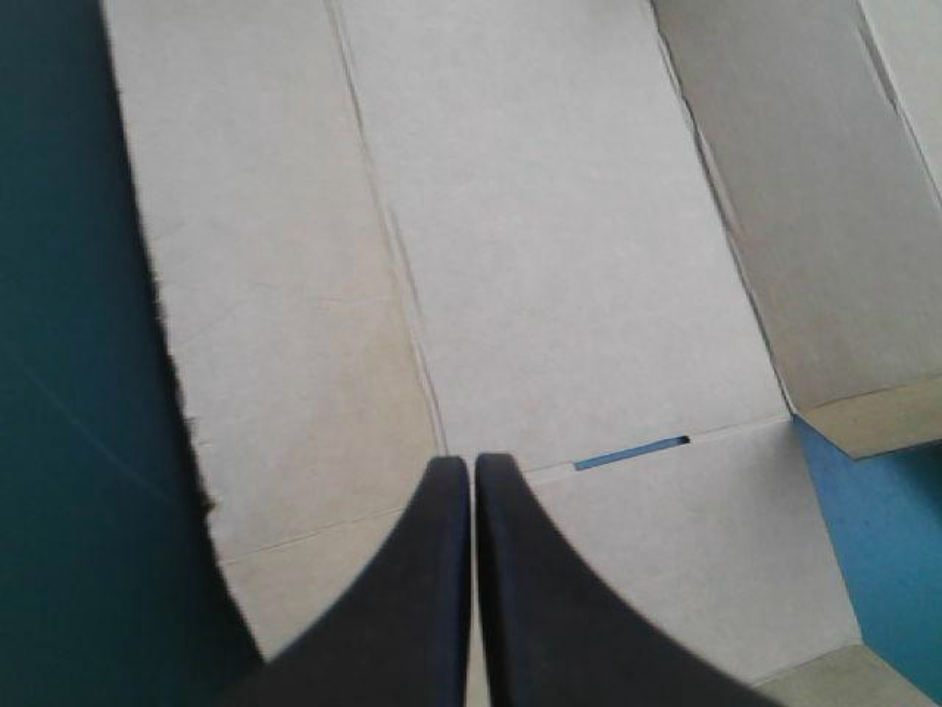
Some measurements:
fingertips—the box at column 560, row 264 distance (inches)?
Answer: About 9 inches.
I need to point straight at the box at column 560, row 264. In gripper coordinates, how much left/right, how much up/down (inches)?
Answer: Right by 2 inches, down by 1 inch.
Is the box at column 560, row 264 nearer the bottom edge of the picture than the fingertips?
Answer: No.
